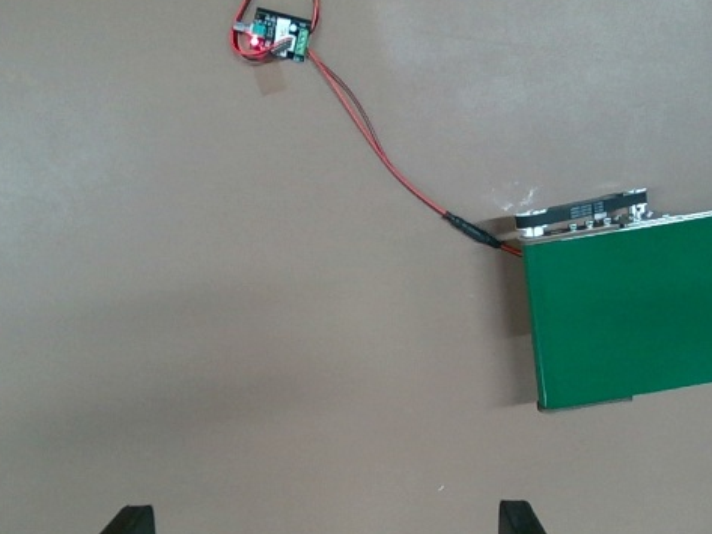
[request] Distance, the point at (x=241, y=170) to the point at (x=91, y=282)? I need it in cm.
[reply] 18.2 centimetres
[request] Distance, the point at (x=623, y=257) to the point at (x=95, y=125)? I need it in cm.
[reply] 47.9 centimetres
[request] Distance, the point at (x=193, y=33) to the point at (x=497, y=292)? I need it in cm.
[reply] 36.3 centimetres
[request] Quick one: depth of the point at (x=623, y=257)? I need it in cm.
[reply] 48.5 centimetres
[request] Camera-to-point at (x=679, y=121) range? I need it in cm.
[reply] 53.0 centimetres
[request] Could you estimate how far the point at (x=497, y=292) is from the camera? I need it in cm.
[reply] 55.9 centimetres
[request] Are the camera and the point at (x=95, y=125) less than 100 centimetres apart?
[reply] yes
